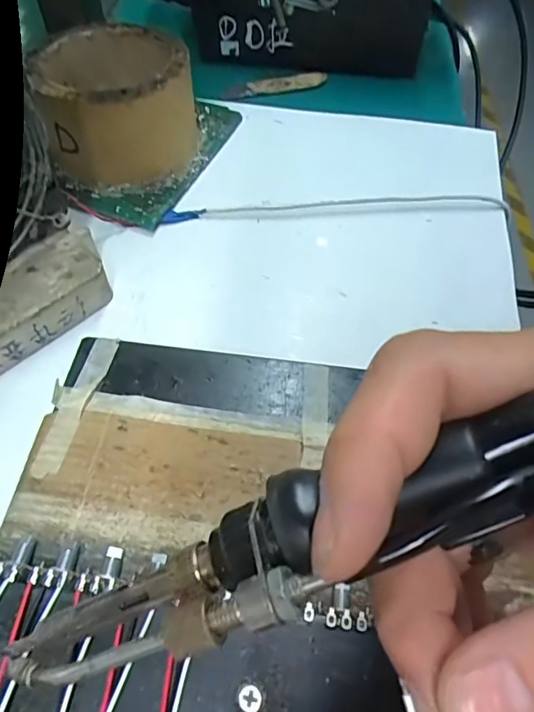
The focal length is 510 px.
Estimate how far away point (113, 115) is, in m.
0.291
